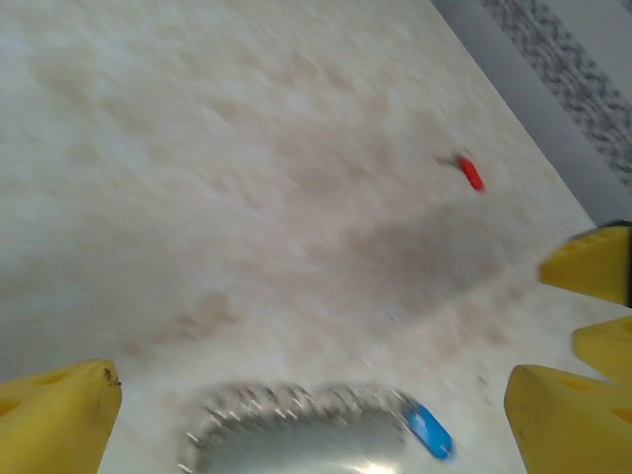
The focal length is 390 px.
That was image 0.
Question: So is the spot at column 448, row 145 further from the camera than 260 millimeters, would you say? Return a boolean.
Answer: True

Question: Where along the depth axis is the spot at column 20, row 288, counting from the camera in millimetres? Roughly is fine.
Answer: 227 millimeters

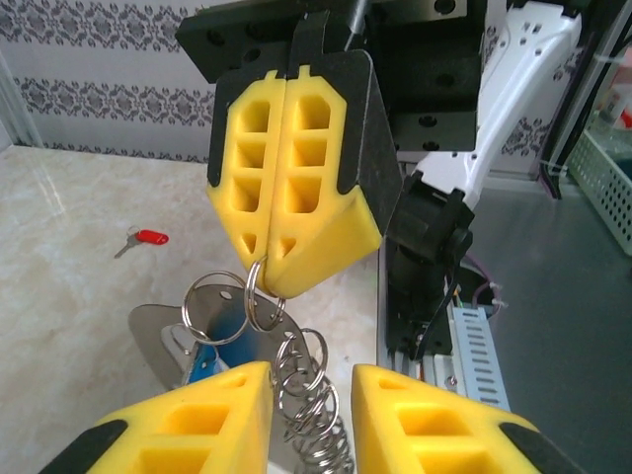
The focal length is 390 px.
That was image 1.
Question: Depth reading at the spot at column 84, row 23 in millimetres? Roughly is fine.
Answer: 651 millimeters

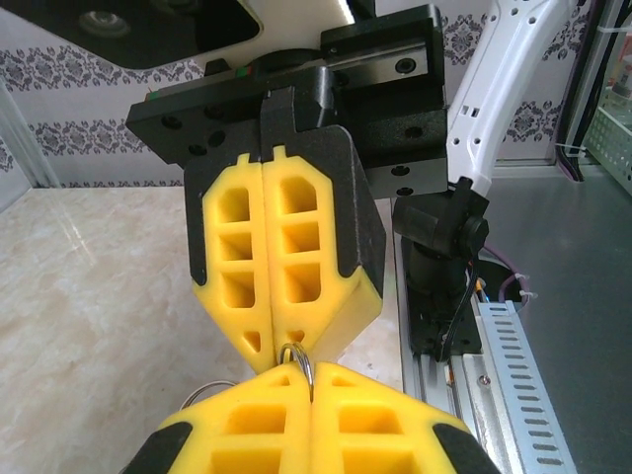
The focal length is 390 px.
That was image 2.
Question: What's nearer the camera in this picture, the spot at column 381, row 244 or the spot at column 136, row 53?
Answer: The spot at column 136, row 53

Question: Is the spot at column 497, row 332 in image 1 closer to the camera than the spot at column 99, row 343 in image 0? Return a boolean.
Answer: False

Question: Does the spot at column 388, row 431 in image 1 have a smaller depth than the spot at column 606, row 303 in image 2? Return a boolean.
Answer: True

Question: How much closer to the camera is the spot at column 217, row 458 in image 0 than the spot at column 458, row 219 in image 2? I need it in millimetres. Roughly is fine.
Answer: 126 millimeters

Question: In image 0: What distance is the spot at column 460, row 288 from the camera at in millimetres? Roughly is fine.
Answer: 389 millimeters

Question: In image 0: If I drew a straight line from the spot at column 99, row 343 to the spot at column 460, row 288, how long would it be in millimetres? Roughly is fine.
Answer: 320 millimeters

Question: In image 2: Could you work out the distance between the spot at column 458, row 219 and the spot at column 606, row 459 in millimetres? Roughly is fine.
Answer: 224 millimeters

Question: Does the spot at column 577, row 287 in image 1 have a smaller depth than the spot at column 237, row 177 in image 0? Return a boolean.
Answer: False

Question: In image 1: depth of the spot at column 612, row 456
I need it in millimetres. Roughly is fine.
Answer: 344 millimeters

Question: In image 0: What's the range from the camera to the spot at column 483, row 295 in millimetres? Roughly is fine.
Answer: 399 millimeters

